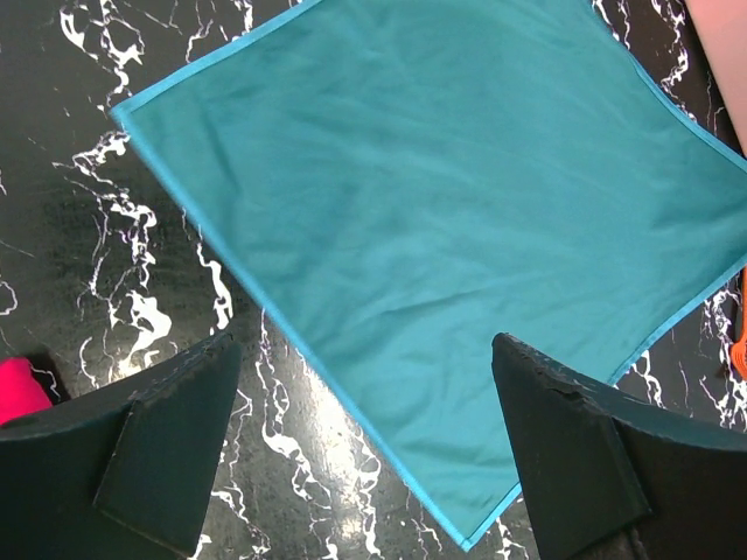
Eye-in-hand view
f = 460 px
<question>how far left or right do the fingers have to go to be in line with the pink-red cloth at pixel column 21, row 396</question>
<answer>Left: 8.4 inches</answer>
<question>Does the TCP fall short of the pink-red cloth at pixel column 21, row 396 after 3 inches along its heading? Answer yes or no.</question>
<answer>No</answer>
